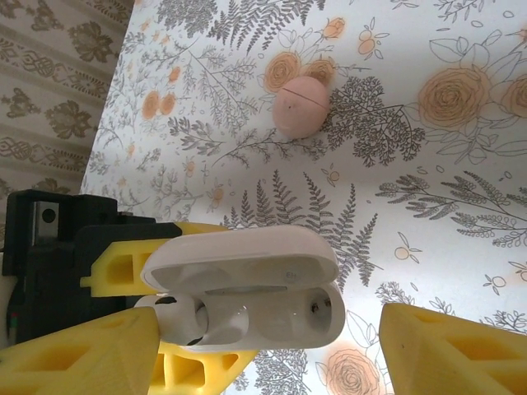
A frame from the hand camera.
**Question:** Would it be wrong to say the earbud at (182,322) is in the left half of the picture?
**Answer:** no

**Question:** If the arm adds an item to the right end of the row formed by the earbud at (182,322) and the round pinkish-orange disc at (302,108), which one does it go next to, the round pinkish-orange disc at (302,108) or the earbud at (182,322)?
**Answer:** the round pinkish-orange disc

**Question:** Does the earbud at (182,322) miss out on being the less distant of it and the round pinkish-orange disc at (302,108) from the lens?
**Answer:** no

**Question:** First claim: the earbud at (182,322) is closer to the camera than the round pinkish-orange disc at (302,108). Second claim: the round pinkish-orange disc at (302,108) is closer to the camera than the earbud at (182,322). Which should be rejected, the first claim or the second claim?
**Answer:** the second claim

